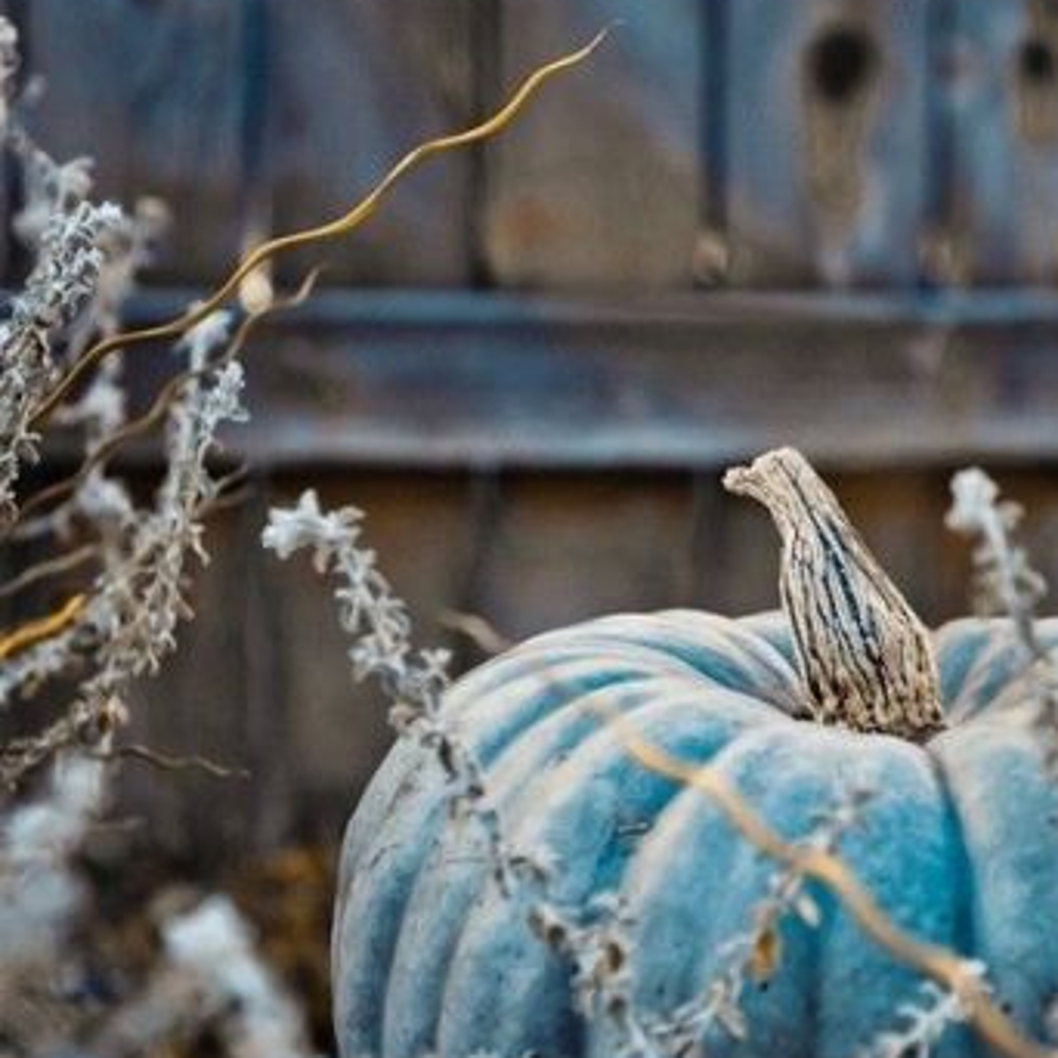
Point (564, 706) vs point (935, 307): is the first one nearer the camera? Return a boolean.

true

When you look at this photo, can you tell me which of the two, the blue pumpkin at pixel (827, 985) or point (518, 258), is positioned farther away from the camera that took it?

Point (518, 258) is deeper.

Judge whether the brown stem at pixel (842, 607) lies more than 0.5 meters away from the camera. Return a boolean.

true

